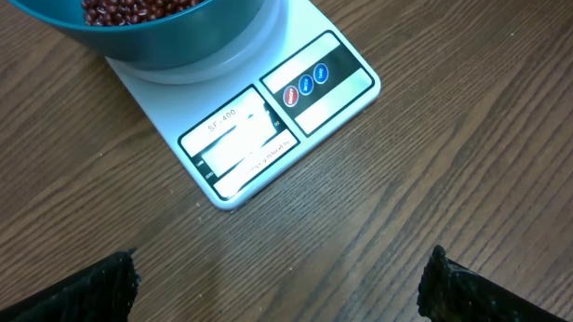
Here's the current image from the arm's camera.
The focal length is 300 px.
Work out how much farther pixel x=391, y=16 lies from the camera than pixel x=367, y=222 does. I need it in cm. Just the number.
4.4
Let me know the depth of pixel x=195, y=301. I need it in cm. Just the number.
20.1
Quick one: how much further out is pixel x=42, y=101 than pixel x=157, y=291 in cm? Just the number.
3.9
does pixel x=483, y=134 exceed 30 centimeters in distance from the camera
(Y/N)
N.
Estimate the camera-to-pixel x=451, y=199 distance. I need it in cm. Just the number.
21.5
